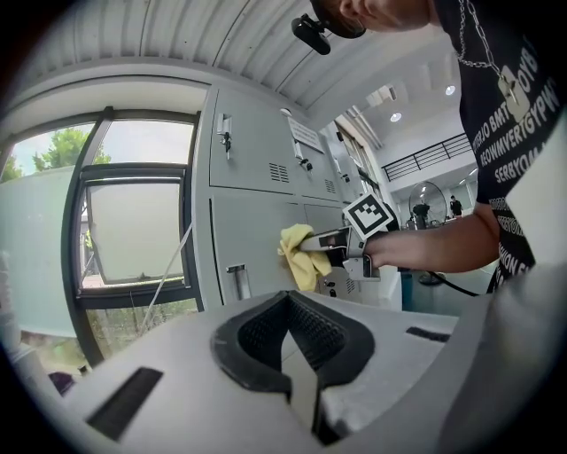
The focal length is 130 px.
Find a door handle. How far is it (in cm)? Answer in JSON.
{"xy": [236, 282], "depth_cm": 24.9}
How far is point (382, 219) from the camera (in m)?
0.192
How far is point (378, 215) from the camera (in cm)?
19.6
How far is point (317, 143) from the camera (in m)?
0.627
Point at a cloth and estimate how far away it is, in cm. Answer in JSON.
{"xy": [299, 256], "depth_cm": 28.9}
